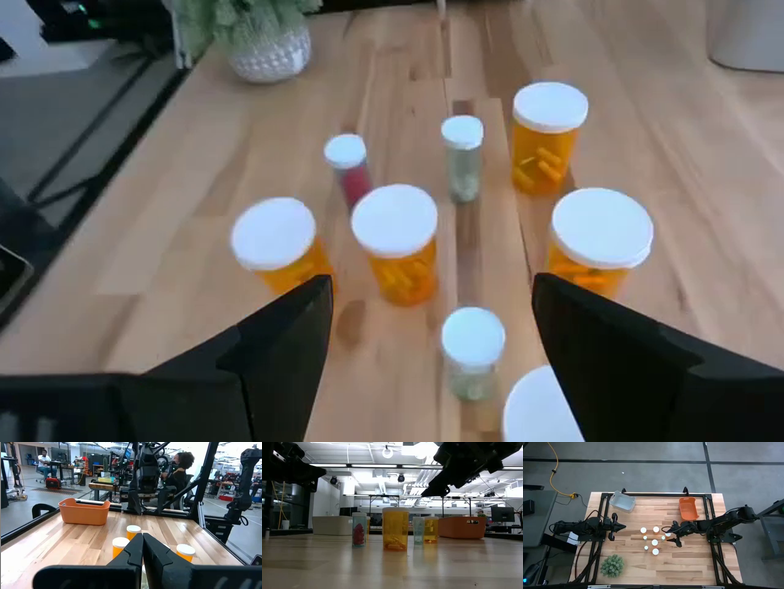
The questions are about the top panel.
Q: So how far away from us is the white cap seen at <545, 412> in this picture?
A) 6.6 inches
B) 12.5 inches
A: A)
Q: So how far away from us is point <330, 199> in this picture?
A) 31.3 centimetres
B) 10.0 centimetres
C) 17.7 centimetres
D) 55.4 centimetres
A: A)
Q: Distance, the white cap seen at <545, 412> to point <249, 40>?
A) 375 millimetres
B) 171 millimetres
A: A)
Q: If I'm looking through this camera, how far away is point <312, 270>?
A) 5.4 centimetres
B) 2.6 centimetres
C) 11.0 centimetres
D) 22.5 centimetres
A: D)
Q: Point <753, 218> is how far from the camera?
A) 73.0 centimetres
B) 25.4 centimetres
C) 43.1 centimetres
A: B)
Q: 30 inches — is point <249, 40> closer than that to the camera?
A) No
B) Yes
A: B)
